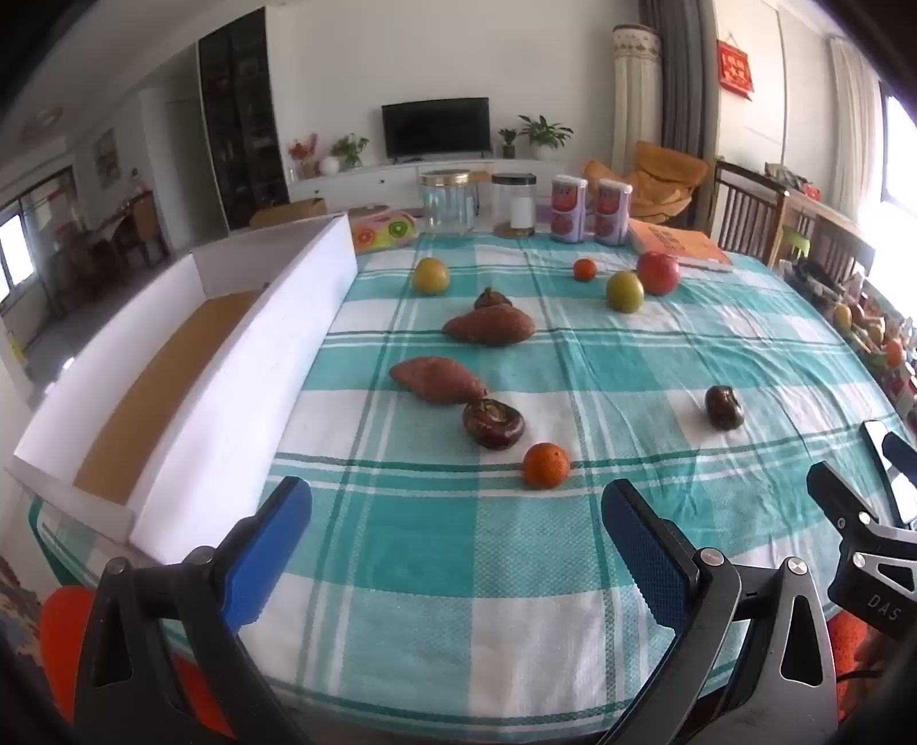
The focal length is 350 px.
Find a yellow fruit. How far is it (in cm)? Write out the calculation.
Position in the image: (430, 275)
Opposite edges: (412, 275), (450, 275)
Size in pixels = 450 - 412 = 38 px
Real size ≈ 4.8 cm
Distance = focal length · real size / size in pixels = 350 · 4.8 / 38 = 44.2 cm
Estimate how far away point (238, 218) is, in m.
2.758
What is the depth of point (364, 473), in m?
0.252
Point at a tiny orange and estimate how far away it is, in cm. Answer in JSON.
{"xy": [584, 269], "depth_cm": 46.0}
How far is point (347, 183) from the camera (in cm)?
255.9
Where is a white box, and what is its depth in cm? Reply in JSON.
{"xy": [189, 367], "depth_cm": 35.8}
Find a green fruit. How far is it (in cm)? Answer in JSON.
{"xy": [624, 290], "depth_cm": 38.4}
